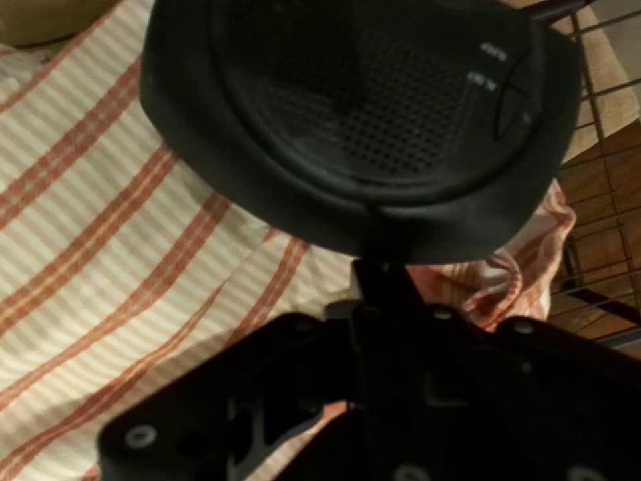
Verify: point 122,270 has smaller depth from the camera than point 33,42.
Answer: yep
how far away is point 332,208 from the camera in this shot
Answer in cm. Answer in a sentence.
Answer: Measured from the camera, point 332,208 is 12.6 centimetres away.
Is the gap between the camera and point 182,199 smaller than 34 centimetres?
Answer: yep
